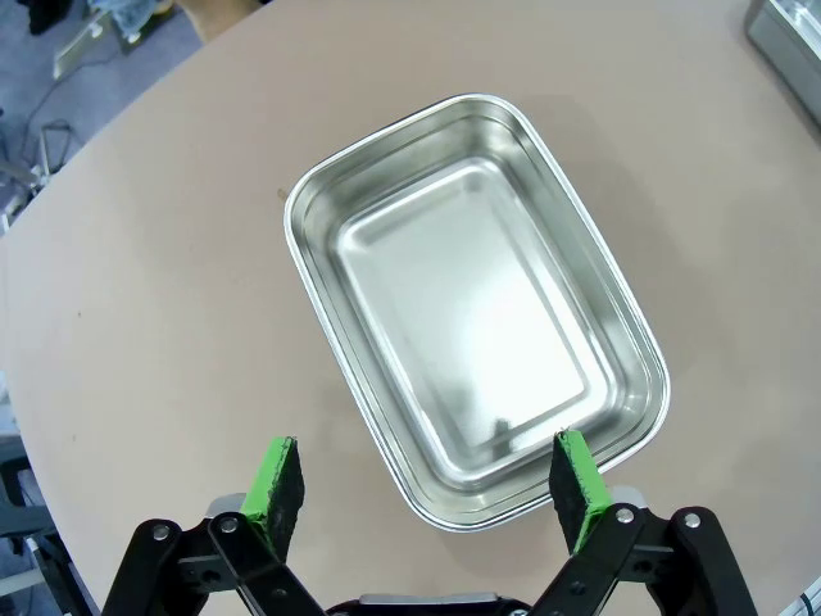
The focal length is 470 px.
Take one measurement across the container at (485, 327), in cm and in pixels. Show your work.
Physical span ≈ 12.6 cm
Edges: (344, 375), (604, 245)
Apparent span = sqrt((604 - 344)^2 + (375 - 245)^2) = 291 px
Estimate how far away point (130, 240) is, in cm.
28.9
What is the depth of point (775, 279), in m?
0.22
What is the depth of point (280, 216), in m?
0.27
